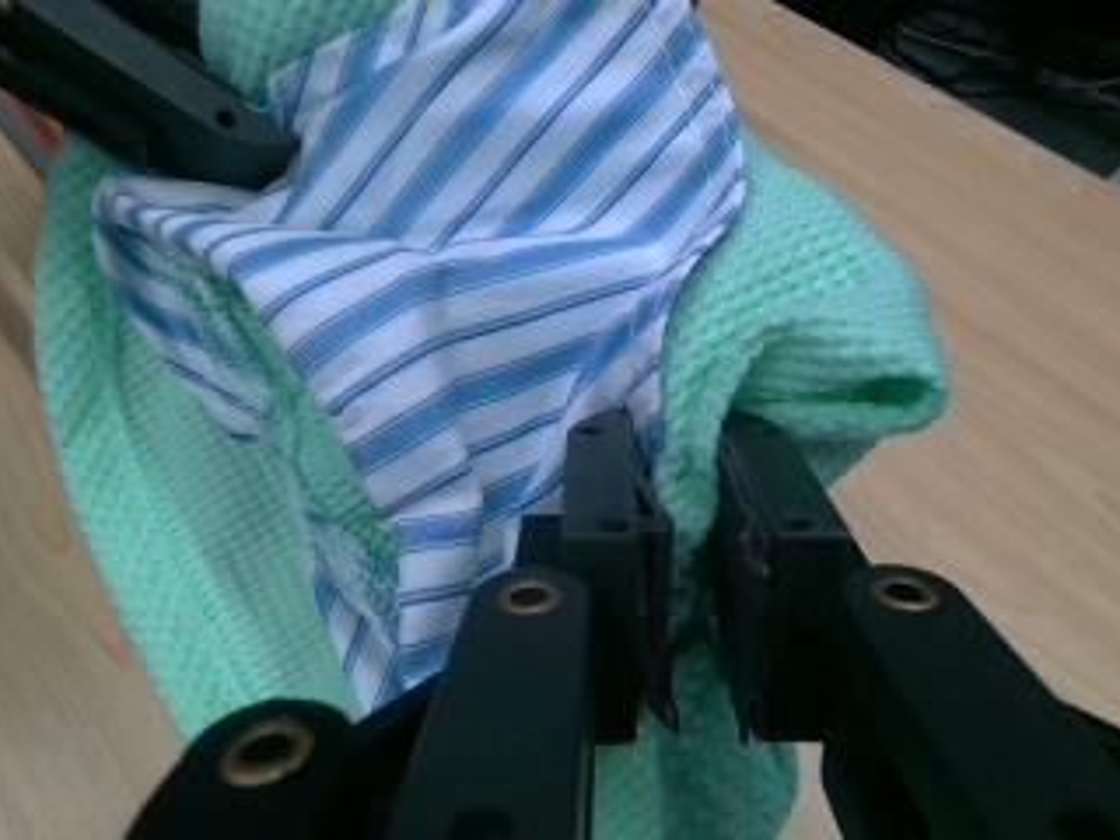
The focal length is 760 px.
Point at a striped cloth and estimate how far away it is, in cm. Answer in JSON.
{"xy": [456, 260], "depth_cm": 9.7}
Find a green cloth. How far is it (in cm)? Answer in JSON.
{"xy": [803, 344], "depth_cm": 9.6}
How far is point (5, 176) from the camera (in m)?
0.357
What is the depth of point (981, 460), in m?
0.293
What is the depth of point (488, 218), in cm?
10.8
